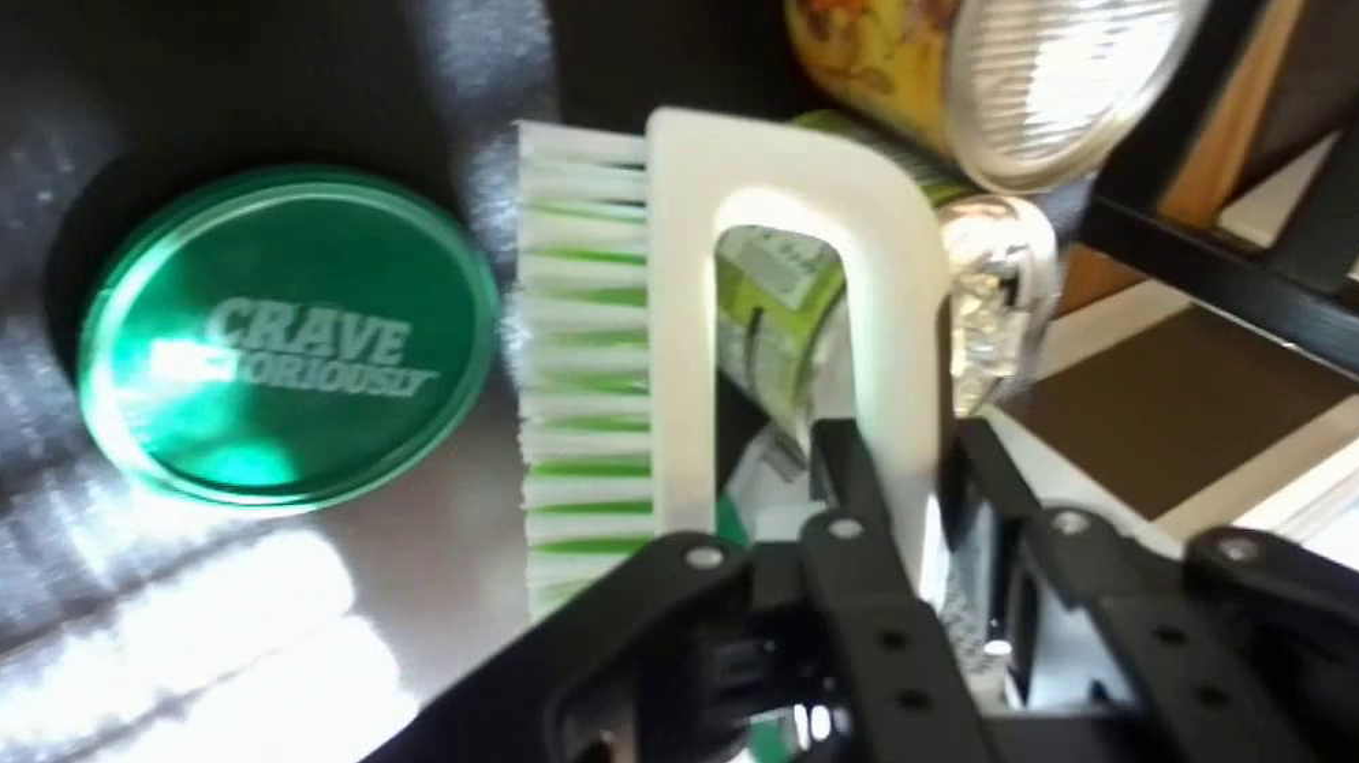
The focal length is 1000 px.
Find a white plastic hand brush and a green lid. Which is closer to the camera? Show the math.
White plastic hand brush: pixel (631, 201), depth ≈ 15.6 cm
Green lid: pixel (291, 314), depth ≈ 21.6 cm
Depths: 15.6 < 21.6
Answer: white plastic hand brush
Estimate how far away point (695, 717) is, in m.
0.122
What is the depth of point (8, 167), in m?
0.181
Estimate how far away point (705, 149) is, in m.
0.149
